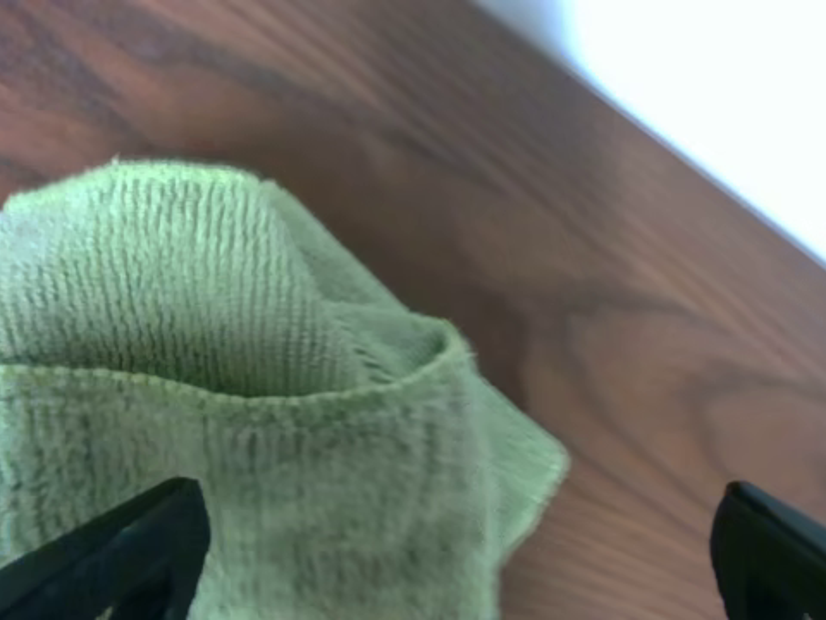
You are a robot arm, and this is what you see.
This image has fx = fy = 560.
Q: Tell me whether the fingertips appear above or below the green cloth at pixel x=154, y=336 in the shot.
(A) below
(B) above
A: A
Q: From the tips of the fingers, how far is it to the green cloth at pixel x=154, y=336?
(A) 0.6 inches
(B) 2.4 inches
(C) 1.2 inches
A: B
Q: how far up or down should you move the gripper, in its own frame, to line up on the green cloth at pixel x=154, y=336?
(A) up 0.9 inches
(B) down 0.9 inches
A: A
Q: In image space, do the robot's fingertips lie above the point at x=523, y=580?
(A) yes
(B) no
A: A
